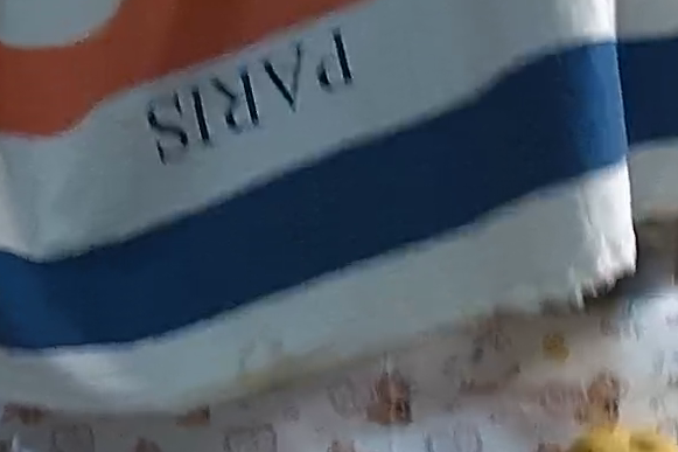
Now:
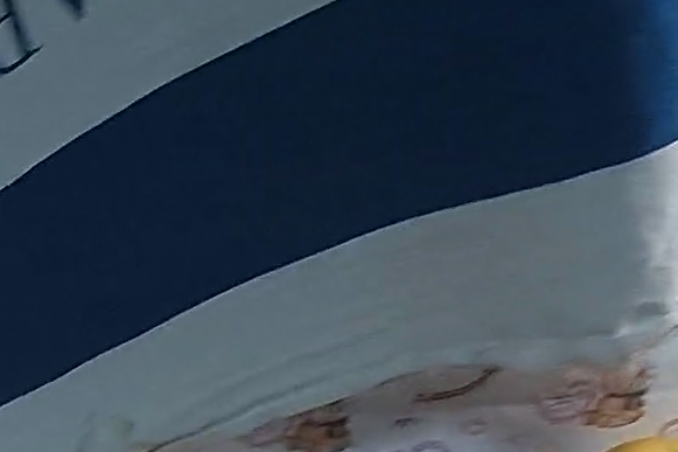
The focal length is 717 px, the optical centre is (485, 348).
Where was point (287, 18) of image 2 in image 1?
[408, 119]
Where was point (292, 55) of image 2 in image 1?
[409, 138]
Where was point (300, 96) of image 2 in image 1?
[411, 160]
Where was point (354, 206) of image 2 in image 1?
[434, 221]
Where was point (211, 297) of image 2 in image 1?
[346, 268]
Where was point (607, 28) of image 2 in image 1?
[562, 119]
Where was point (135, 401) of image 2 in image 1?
[286, 328]
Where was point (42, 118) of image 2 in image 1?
[261, 157]
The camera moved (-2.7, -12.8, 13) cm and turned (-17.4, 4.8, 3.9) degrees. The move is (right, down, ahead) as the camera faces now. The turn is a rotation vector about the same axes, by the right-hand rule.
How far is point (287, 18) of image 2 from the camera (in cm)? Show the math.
Match in image 1: (408, 119)
Lens distortion: too large to triangulate
Estimated depth ≈ 17.3 cm
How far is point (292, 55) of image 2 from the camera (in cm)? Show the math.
Match in image 1: (409, 138)
Lens distortion: too large to triangulate
Estimated depth ≈ 17.8 cm
